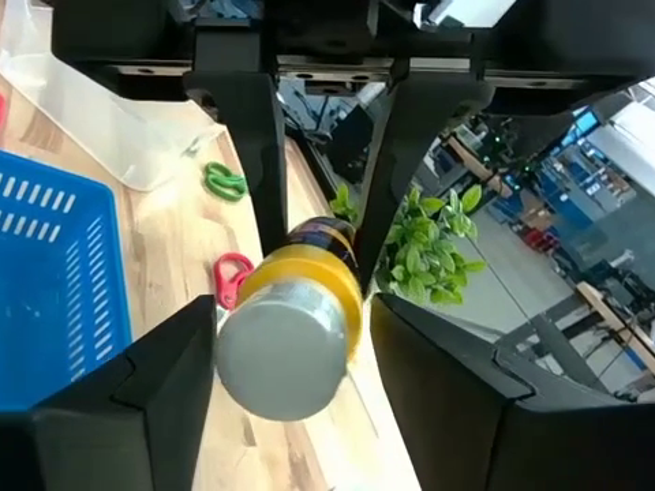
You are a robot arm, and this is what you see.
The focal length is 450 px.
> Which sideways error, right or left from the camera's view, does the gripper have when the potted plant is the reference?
left
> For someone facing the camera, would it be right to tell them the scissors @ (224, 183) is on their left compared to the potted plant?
no
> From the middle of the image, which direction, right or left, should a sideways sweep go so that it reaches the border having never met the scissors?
right
